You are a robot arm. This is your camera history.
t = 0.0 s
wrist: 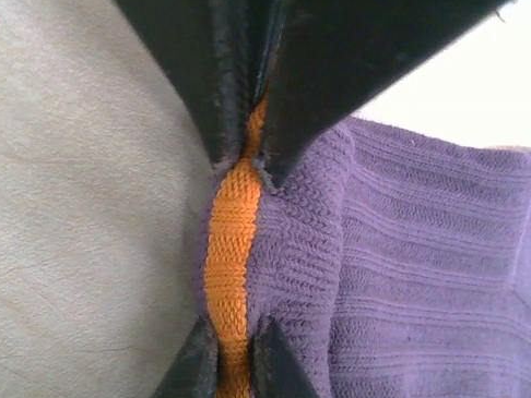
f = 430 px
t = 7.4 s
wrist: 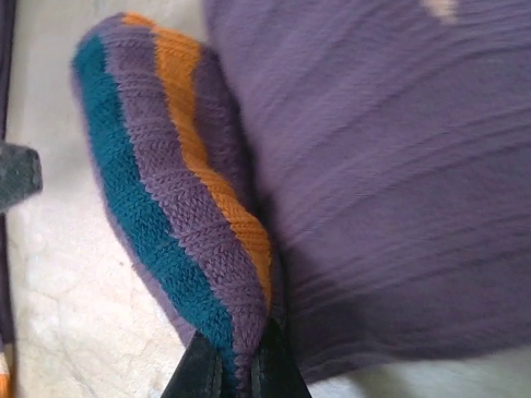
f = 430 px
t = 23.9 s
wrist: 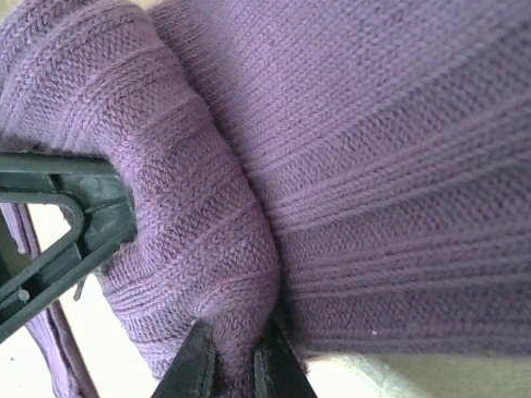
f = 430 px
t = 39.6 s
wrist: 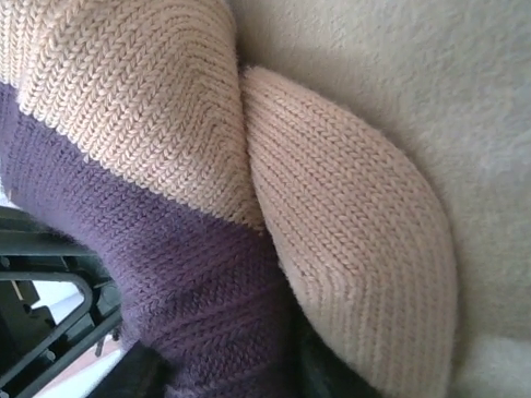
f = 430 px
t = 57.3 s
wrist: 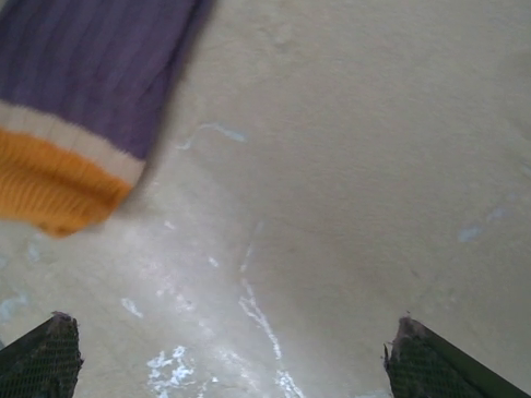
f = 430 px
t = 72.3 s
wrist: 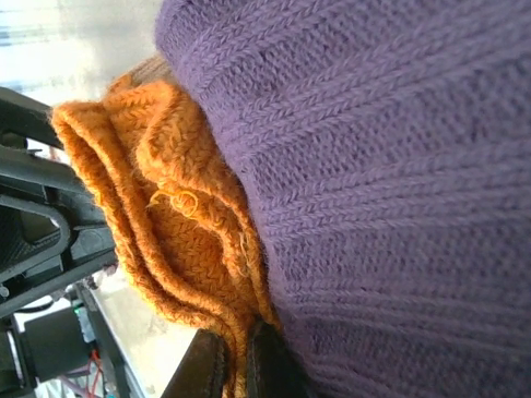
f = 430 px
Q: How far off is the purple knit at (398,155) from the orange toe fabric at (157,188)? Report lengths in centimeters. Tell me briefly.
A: 4.3 centimetres or so.
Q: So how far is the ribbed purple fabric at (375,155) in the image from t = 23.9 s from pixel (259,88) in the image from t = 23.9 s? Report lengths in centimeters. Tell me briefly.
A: It comes to 2.9 centimetres.
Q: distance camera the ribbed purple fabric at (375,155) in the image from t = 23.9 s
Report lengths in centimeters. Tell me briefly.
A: 7.5 centimetres.
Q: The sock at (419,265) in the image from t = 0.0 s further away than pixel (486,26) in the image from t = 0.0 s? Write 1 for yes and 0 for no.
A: 0
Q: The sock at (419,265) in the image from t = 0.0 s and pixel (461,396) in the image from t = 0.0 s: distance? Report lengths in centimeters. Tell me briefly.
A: Estimated: 4.7 centimetres.
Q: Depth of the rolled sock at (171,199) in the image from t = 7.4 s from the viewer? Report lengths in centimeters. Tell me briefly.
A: It's 8.3 centimetres away.
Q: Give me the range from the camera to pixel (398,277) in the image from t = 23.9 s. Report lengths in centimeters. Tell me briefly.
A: Its depth is about 7.9 centimetres.
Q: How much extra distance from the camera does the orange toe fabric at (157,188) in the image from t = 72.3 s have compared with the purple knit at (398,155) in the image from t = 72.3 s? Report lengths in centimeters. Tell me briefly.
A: I'd say 2.0 centimetres.
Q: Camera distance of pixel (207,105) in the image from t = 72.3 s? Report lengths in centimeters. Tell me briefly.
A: Looks like 7.6 centimetres.
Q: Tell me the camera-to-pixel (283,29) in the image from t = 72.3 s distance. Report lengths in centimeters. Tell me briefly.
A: That's 6.3 centimetres.
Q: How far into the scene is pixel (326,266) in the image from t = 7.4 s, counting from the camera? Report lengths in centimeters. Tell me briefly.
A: Roughly 8.7 centimetres from the viewpoint.
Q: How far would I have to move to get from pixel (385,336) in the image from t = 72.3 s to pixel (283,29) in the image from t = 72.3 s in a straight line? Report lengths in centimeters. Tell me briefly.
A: 4.9 centimetres or so.
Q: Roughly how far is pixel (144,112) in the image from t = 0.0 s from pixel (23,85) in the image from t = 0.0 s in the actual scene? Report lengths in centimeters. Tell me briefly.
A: I'd say 2.8 centimetres.
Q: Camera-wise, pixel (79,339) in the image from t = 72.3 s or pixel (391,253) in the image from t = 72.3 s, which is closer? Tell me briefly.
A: Closer: pixel (391,253) in the image from t = 72.3 s
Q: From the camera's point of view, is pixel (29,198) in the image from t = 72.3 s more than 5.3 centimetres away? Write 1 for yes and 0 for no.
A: 1
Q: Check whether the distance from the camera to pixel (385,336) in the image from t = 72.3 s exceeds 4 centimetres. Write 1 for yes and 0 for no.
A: 1
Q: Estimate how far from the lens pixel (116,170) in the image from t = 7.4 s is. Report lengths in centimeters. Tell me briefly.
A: It's roughly 8.4 centimetres from the lens.
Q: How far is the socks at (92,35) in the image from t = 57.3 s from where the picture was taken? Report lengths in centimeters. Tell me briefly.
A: It's 17.3 centimetres away.
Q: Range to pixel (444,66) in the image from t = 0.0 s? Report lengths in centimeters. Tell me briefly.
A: Around 19.6 centimetres.
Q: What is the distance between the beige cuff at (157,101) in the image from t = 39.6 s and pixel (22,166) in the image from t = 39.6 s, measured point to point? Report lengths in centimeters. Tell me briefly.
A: Approximately 3.0 centimetres.
